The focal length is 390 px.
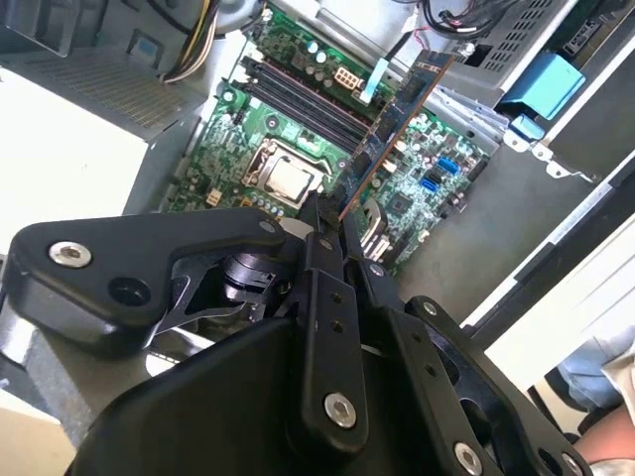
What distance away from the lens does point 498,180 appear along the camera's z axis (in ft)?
1.150

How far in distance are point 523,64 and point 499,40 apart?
0.174 ft

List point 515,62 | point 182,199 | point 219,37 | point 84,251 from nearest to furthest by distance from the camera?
1. point 84,251
2. point 515,62
3. point 219,37
4. point 182,199

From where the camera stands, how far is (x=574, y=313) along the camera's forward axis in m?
0.505

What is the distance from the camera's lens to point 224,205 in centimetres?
39.1

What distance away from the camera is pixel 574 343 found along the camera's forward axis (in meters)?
0.534

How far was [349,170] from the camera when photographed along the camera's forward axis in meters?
0.165

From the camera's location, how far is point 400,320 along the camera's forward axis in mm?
95

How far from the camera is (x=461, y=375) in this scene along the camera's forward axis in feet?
0.328

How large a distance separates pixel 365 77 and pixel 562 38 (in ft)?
0.520

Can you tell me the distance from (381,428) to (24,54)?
27.2cm

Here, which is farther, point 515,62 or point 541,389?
point 541,389

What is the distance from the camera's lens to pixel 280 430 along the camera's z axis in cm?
6.4

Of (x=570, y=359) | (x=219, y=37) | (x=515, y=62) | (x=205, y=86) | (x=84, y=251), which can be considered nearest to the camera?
(x=84, y=251)

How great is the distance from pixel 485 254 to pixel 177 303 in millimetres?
289

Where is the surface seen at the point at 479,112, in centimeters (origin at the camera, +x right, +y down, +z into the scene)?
(11.0, -8.4, 26.3)

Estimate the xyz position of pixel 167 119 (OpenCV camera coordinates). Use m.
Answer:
(-0.100, -0.079, 0.261)

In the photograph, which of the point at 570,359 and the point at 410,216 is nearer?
the point at 410,216

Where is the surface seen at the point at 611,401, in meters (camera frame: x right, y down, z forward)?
(0.590, 0.328, 0.777)

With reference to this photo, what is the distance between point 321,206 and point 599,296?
0.498m

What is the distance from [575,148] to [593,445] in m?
0.675

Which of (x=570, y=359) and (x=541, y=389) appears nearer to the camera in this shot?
(x=570, y=359)

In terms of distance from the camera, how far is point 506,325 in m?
0.268
